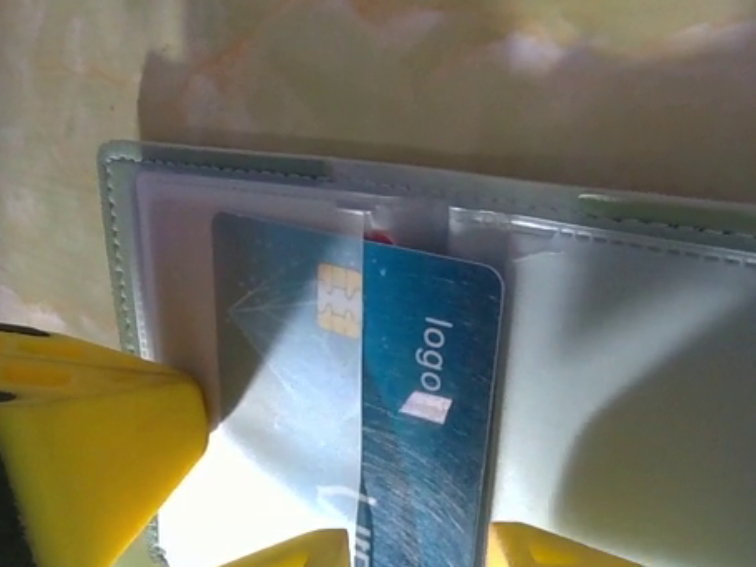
The card holder near (718, 401) sits, compared with the blue credit card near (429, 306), to the right in the photo.
Sliding the blue credit card over to the card holder near (718, 401) would move it in the image in this vertical direction: down.
